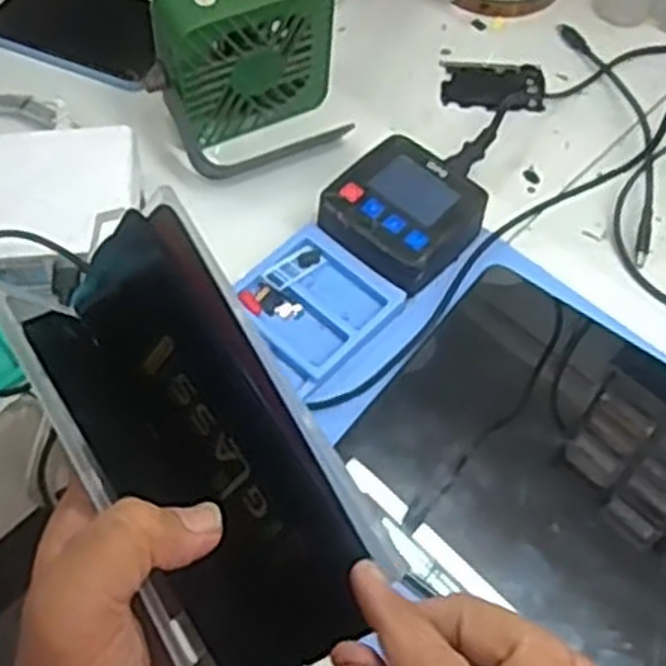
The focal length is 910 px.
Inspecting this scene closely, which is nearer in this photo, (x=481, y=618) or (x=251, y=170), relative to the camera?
(x=481, y=618)

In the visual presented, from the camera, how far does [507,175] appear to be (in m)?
0.547

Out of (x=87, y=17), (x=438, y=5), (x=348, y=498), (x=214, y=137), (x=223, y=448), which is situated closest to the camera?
(x=348, y=498)

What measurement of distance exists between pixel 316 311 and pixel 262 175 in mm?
108

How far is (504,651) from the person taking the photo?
28.3 centimetres

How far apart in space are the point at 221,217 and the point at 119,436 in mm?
180

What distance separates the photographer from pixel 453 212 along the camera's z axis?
18.99 inches

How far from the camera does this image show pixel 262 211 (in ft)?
1.735

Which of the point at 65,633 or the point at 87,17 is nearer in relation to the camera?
the point at 65,633

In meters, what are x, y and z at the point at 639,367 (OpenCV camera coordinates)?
(0.230, 0.025, 0.708)

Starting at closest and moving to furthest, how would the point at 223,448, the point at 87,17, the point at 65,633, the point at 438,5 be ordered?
1. the point at 65,633
2. the point at 223,448
3. the point at 438,5
4. the point at 87,17

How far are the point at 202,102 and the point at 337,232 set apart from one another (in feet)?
0.383

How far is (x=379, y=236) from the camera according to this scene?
0.469 metres

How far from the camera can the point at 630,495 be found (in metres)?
0.807

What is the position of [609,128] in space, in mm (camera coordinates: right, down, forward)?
(167, -124, 561)

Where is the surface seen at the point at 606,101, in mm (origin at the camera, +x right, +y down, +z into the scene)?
(169, -144, 573)

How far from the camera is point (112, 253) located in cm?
37.0

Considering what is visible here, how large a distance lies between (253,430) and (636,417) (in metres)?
0.475

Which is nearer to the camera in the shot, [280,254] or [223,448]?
[223,448]

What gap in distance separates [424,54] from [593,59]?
0.352 feet

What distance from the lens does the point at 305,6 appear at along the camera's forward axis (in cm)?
49.4

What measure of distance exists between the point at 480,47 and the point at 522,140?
0.085 meters

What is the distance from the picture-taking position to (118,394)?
0.380 metres
